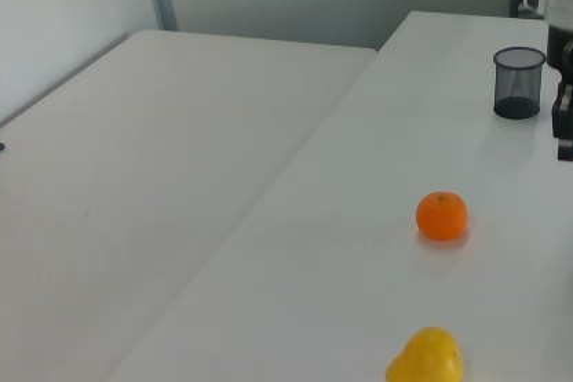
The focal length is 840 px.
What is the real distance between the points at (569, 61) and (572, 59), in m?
0.004
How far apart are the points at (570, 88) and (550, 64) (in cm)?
4.0
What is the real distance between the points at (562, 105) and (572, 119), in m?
0.02
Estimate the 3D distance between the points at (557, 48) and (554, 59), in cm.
1.5
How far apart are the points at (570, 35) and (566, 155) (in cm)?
15.8
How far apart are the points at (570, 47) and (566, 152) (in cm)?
14.6
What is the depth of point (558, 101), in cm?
105.6
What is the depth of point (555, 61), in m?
1.02
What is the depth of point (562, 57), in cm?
100.9
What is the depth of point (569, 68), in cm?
101.1
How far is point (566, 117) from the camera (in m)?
1.02
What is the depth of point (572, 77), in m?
1.01
